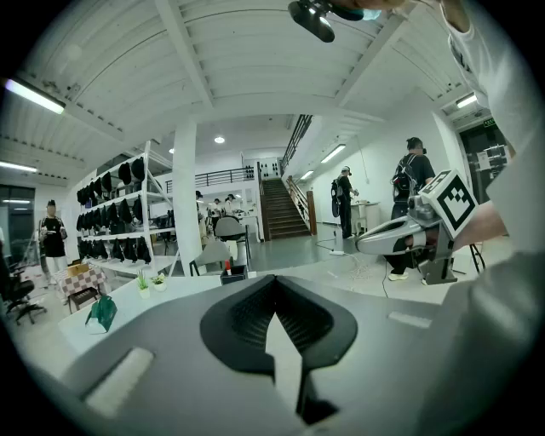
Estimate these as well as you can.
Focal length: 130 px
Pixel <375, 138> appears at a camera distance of 2.13 m.
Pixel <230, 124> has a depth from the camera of 4.90 m.
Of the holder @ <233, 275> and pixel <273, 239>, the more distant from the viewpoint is pixel <273, 239>.
